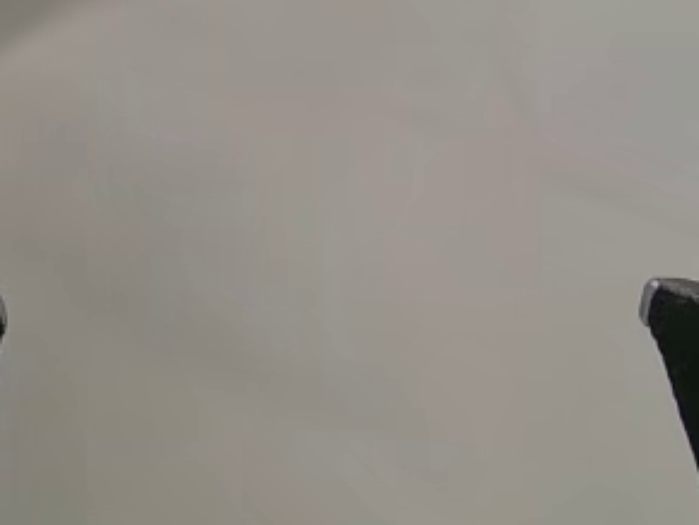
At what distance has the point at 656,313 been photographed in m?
0.10

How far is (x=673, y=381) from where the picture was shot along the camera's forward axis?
10.2 cm

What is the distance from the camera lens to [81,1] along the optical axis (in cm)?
30.3

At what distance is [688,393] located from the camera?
9.8cm
